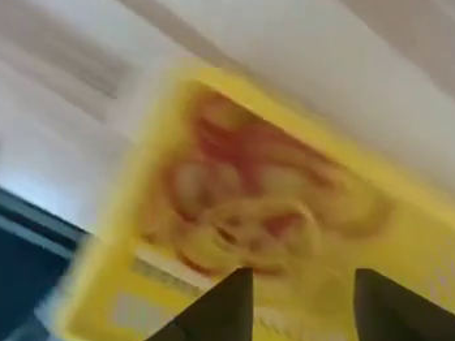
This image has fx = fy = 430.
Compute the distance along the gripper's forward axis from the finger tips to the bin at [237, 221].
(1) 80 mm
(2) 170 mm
1

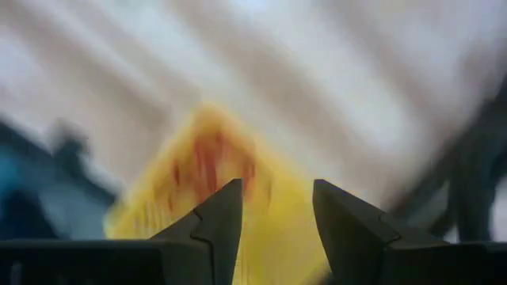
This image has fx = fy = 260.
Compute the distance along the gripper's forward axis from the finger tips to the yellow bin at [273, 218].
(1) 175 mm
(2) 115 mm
2

